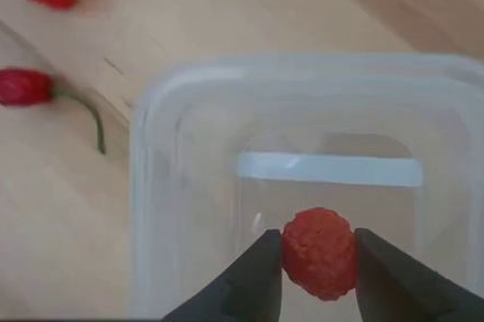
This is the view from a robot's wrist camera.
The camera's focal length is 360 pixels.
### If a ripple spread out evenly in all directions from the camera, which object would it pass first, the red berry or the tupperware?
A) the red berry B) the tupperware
A)

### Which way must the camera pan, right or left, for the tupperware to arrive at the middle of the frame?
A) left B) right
B)

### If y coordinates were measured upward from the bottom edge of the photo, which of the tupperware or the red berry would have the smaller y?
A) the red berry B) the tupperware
A)

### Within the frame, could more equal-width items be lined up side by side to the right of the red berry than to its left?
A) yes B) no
B)

